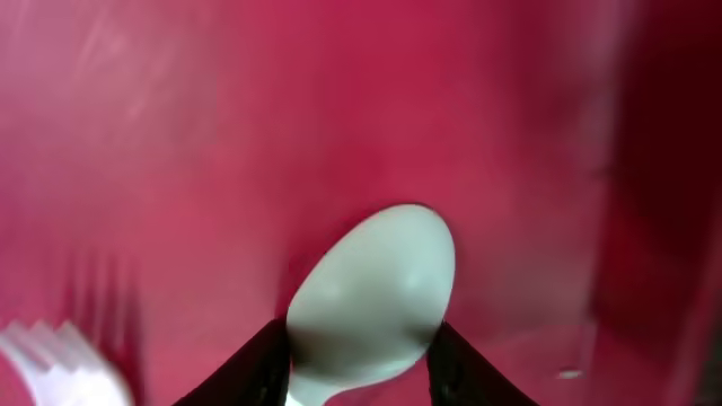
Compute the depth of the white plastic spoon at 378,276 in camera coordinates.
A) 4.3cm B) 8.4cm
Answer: B
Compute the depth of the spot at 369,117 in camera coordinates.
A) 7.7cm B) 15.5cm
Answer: A
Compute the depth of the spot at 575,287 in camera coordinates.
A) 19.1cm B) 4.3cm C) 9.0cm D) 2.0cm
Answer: C
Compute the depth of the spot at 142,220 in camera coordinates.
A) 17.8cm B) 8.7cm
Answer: B
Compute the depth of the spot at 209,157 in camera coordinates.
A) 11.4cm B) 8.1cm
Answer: B
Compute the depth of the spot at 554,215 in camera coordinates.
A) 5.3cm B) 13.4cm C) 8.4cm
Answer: C
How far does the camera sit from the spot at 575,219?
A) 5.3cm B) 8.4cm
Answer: B
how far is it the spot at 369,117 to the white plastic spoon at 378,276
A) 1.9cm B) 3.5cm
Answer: B
